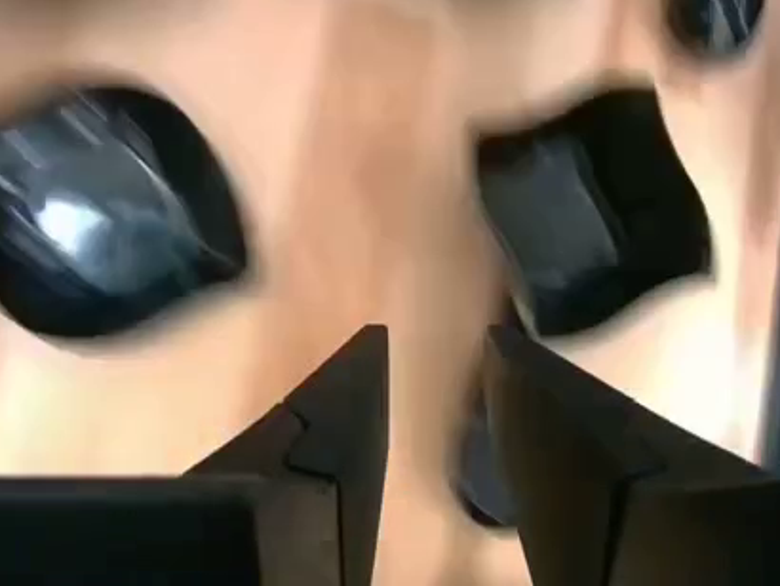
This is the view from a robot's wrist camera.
**How far should the hand move laterally to line up with the leaf-shaped plate @ (84, 214)? (in millimeters) Positive means right.**
-106

**Estimate the straight-line distance from the gripper tips to the squarish plate @ (592, 204). (in millimeters)**
152

**In the approach direction, what's the distance between the fingertips and the leaf-shaped plate @ (84, 214)? (in millimeters)**
90

